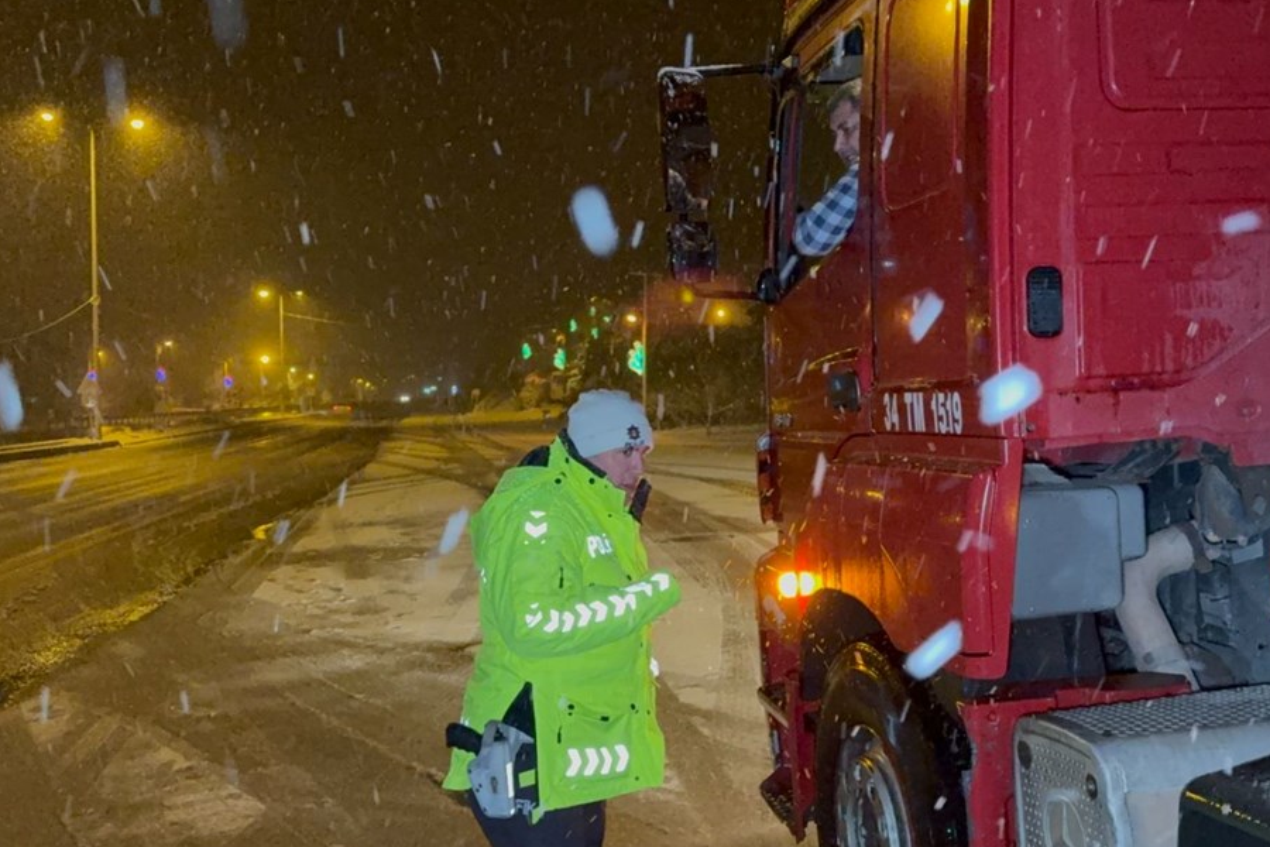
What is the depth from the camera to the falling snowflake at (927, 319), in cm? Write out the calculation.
Opposite edges: (940, 296), (912, 340)
Physical size across the view: about 13.9 cm
Apparent size = sqrt((940 - 912)^2 + (340 - 296)^2) = 52 px
Focal length: about 1280 px
Depth = focal length * physical size / apparent size = 1280 * 13.9 / 52 = 342.2 cm
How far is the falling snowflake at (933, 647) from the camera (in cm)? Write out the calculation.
Opposite edges: (907, 674), (962, 625)
Physical size across the view: about 17.9 cm
Apparent size = sqrt((962 - 907)^2 + (674 - 625)^2) = 74 px
Depth = focal length * physical size / apparent size = 1280 * 17.9 / 74 = 309.6 cm
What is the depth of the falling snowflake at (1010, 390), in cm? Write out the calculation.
Opposite edges: (978, 415), (1041, 380)
Physical size across the view: about 17.0 cm
Apparent size = sqrt((1041 - 978)^2 + (415 - 380)^2) = 72 px
Depth = focal length * physical size / apparent size = 1280 * 17.0 / 72 = 302.2 cm
